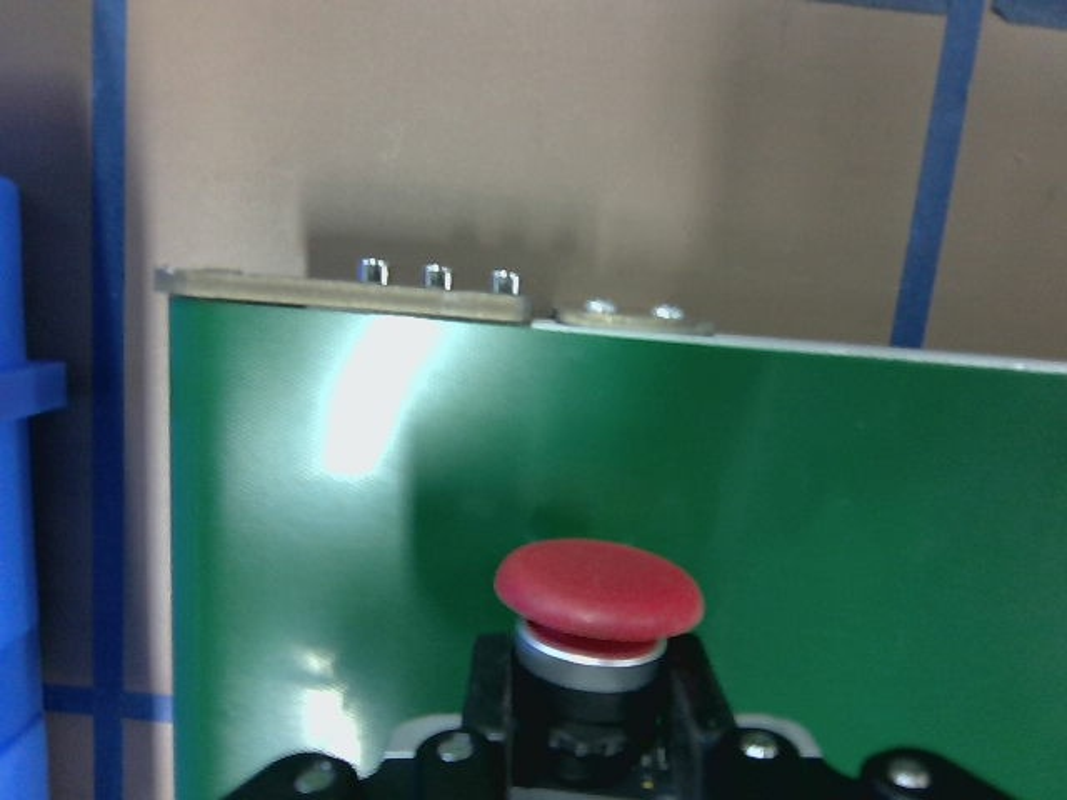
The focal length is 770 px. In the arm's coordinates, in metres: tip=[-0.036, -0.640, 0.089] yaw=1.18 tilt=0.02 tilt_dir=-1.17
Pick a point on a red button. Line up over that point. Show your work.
Red button: at (597, 594)
Going straight down, the gripper lands at: (597, 679)
Offset right in the picture ≈ -0.002 m
Offset up in the picture ≈ 0.022 m
Picture right, in the arm's axes = (cos(yaw), sin(yaw)) = (cos(1.18), sin(1.18)) = (0.381, 0.925)
Picture up, in the arm's axes = (-sin(yaw), cos(yaw)) = (-0.925, 0.381)
Move = offset right * picture right + offset up * picture up = -0.002 * (0.381, 0.925) + 0.022 * (-0.925, 0.381) = (-0.021, 0.007) m
New position = tip + move = (-0.036, -0.640) + (-0.021, 0.007) = (-0.057, -0.633) m
Length of the move = sqrt((-0.021)^2 + 0.007^2) = 0.022 m
Lined up to begin with (within 0.02 m)? 0.022 >= 0.02, so no
